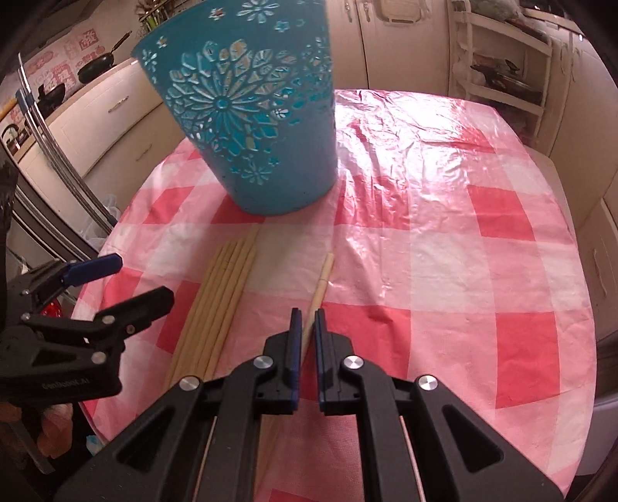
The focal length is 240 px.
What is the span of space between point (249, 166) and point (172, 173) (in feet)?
0.67

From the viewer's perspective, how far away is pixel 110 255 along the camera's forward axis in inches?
6.00

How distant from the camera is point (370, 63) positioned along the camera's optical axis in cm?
73.4

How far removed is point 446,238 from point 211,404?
160 millimetres

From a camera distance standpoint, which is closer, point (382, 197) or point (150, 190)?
point (382, 197)

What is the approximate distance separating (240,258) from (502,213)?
0.682 feet

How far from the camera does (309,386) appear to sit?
0.11 meters

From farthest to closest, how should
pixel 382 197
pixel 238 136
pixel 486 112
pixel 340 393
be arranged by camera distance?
pixel 486 112 → pixel 382 197 → pixel 238 136 → pixel 340 393

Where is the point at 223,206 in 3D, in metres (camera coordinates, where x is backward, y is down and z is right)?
(-0.206, -0.048, -0.078)

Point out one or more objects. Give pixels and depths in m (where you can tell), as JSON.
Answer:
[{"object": "pink checked tablecloth", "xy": [464, 251], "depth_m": 0.133}, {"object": "shelf rack", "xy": [502, 77]}, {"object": "tall teal cut-out holder", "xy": [270, 162], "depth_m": 0.141}, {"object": "single chopstick", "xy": [323, 278], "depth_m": 0.145}]

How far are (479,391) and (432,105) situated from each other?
332 mm

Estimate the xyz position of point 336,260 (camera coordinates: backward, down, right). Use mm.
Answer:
(-150, 1, 18)

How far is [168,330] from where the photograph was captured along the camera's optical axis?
0.15 m

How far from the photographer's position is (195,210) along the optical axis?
0.21 meters

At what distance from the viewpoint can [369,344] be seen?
117 mm

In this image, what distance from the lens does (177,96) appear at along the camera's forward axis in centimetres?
9.4

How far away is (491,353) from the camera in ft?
0.31
